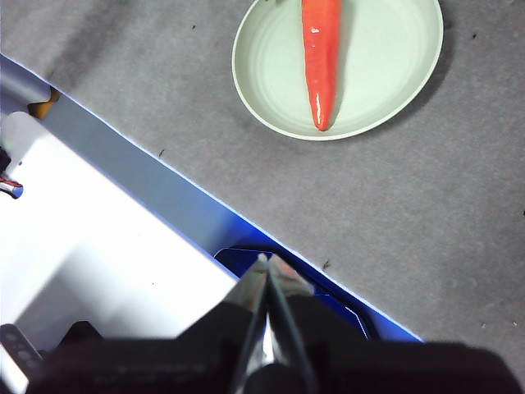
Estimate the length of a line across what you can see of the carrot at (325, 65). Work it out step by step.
True size ≈ 3.3 cm
Edge pixels: (304, 65), (338, 65)
Apparent size = 338 − 304 = 34 px
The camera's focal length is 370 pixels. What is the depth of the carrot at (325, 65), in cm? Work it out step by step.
Depth = focal length × true size ÷ apparent size = 370 × 3.3 ÷ 34 = 35.9 cm
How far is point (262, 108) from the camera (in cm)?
38.1
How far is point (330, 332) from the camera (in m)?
0.083
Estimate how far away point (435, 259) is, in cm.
30.3
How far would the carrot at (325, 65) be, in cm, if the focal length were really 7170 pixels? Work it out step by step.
Depth = focal length × true size ÷ apparent size = 7170 × 3.3 ÷ 34 = 695.9 cm
